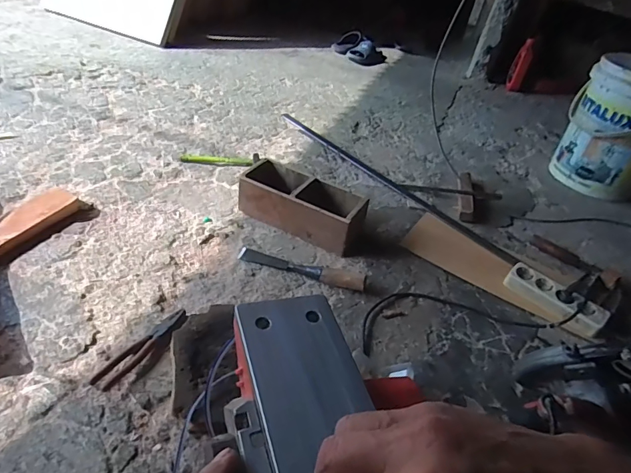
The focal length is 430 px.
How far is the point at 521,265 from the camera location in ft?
3.375

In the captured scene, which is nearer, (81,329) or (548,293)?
(81,329)

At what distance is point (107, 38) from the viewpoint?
1.961 metres

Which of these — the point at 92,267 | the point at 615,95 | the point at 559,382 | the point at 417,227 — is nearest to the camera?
the point at 559,382

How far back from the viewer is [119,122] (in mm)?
1375

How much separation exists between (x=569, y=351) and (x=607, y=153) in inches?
37.99

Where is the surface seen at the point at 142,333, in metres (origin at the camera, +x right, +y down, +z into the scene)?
(-0.315, 0.178, 0.771)

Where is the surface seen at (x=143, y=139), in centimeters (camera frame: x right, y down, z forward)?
(-53.3, -30.0, 131.9)

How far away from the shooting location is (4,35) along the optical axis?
178.4 cm

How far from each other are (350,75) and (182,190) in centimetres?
119.7

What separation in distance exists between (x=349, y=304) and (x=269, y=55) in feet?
5.110

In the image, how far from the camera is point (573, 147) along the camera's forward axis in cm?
142.4

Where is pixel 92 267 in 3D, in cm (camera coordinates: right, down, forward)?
(-47.0, 6.5, 88.6)

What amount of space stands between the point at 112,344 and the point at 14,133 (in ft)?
2.848

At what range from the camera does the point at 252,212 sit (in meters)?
1.074

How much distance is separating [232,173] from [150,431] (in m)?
0.780

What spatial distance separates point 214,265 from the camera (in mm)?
960

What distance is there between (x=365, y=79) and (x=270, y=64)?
441 mm

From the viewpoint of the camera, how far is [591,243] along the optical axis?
1.215 metres

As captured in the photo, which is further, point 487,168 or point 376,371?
point 487,168

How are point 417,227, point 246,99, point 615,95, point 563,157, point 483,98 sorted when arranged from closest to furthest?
point 417,227, point 615,95, point 563,157, point 246,99, point 483,98

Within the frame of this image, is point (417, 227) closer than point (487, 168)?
Yes

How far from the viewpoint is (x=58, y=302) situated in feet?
2.639
